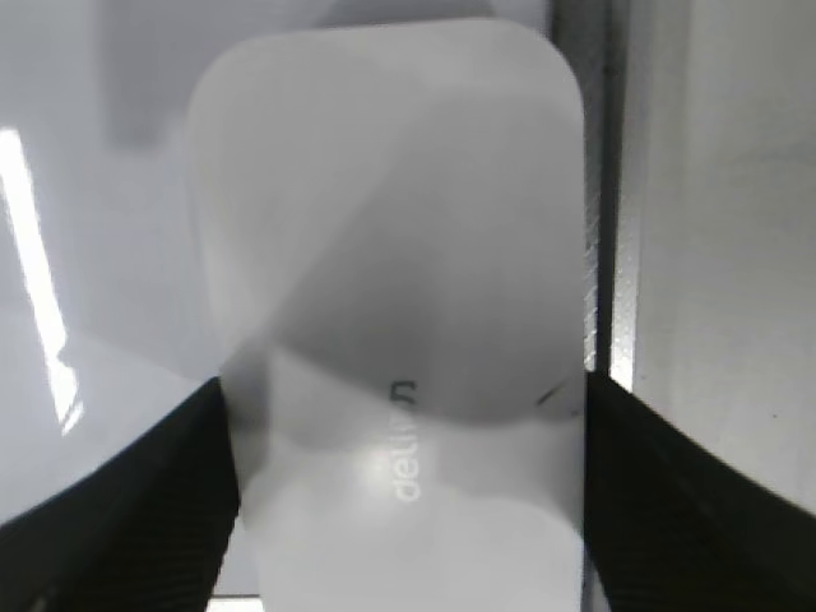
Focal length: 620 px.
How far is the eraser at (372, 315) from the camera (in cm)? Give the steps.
Real size ≈ 5.8 cm
Edges: (220, 318), (583, 312)
Size in pixels = √((583 − 220)² + (318 − 312)²) = 363 px
Distance = focal length × real size / size in pixels = 620 × 5.8 / 363 = 9.9 cm
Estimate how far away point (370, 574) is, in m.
0.113
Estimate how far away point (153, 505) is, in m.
0.081
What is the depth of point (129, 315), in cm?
13.5
